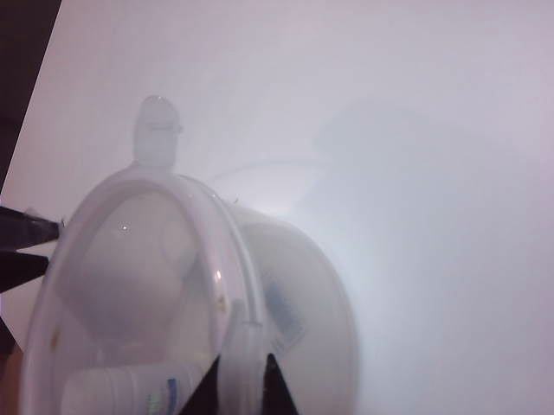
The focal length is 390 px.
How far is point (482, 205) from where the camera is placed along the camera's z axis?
0.147 meters

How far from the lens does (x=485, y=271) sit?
0.142 metres

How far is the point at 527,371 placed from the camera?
0.418 ft

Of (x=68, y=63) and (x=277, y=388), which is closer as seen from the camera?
(x=277, y=388)

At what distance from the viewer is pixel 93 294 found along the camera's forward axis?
21.2 cm

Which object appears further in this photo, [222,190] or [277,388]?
[222,190]

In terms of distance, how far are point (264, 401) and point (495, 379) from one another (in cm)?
9.3

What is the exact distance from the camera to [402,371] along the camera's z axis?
0.154 m

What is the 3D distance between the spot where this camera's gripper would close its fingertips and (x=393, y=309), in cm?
8.5

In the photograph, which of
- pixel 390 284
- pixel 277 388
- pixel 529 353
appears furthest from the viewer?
pixel 390 284

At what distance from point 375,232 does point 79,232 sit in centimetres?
15.5

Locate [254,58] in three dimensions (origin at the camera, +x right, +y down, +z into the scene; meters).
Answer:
(-0.018, -0.096, 0.257)

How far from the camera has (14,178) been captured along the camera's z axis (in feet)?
1.924

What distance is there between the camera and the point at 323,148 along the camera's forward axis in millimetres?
203

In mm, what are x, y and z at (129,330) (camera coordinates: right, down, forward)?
(-83, 68, 214)

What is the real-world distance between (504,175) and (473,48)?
0.056 m

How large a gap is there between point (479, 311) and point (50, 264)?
8.26 inches

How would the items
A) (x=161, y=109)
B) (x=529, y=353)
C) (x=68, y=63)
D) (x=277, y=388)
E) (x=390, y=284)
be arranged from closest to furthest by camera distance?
(x=277, y=388), (x=529, y=353), (x=390, y=284), (x=161, y=109), (x=68, y=63)

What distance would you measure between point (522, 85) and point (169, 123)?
24.7 cm

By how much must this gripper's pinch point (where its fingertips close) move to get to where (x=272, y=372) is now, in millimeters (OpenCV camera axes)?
(7, 0, -8)

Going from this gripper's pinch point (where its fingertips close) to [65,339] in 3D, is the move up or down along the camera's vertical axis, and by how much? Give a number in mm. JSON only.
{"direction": "down", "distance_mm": 32}

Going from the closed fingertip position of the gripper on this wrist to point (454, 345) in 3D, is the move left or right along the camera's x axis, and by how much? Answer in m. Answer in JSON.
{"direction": "right", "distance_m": 0.071}

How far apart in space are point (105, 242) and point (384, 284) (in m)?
0.143

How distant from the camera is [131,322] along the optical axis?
8.45 inches

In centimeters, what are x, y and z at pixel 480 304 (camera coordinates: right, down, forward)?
(7.1, 3.5, 14.0)

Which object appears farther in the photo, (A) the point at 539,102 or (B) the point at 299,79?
(B) the point at 299,79

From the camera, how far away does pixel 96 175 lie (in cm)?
39.0
